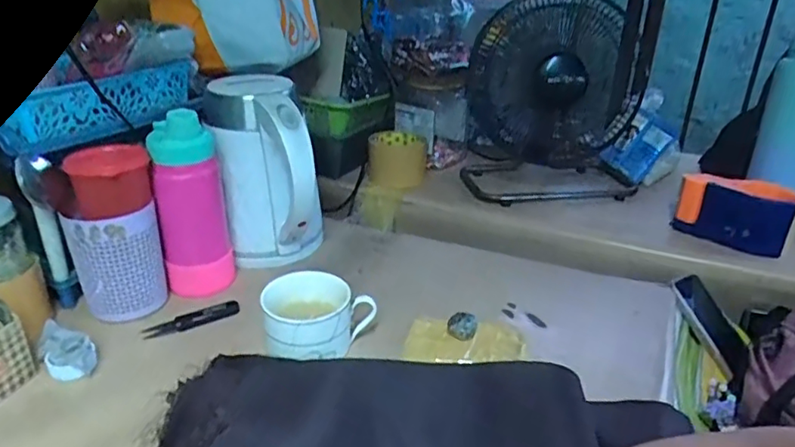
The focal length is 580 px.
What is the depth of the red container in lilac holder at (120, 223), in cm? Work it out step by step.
Opposite edges: (95, 146), (121, 323)
True size ~ 18.6 cm
Size in the image = sqrt((121 - 95)**2 + (323 - 146)**2) = 179 px
Distance = focal length * true size / size in the image = 580 * 18.6 / 179 = 60.3 cm
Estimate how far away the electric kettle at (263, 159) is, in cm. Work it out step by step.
Opposite edges: (242, 75), (287, 265)
True size ~ 23.6 cm
Size in the image = sqrt((287 - 242)**2 + (265 - 75)**2) = 195 px
Distance = focal length * true size / size in the image = 580 * 23.6 / 195 = 70.2 cm
